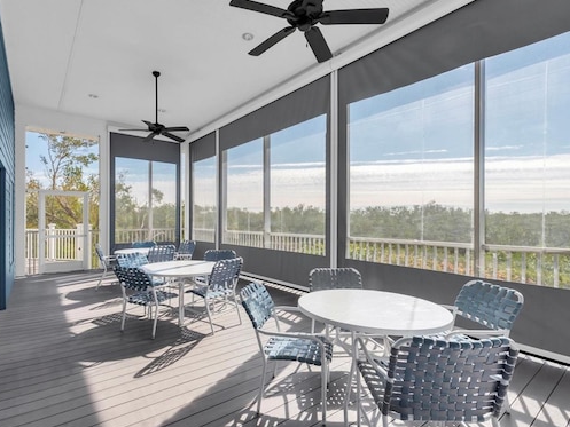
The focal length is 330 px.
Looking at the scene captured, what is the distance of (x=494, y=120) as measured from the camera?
3527 mm

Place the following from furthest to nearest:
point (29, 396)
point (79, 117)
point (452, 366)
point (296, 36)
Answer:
1. point (79, 117)
2. point (296, 36)
3. point (29, 396)
4. point (452, 366)

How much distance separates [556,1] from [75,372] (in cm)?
509

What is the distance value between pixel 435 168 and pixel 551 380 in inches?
88.9

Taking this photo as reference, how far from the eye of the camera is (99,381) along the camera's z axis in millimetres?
2431

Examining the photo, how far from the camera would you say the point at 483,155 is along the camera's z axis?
3579mm

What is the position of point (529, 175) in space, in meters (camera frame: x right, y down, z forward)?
(2.30, -0.36, 3.34)

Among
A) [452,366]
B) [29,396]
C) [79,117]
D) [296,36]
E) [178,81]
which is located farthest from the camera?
[79,117]

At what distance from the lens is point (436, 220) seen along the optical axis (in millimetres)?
4025

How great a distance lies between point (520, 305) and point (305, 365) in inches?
64.1

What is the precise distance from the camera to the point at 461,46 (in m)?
3.61

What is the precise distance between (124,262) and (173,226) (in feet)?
13.8

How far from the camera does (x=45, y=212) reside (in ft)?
23.4

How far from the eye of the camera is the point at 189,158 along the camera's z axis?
9040mm

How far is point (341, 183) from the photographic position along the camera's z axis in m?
4.82

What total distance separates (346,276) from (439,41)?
9.09 ft

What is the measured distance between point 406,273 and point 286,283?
7.97 ft

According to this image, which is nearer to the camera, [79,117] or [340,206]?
[340,206]

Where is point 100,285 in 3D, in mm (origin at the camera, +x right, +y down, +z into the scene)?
(-3427, 1339, 5819)

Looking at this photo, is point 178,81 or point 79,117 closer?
point 178,81

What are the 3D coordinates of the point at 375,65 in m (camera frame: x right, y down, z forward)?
(1.15, -1.91, 4.40)

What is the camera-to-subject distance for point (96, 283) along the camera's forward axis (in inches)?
240

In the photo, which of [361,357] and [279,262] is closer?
[361,357]
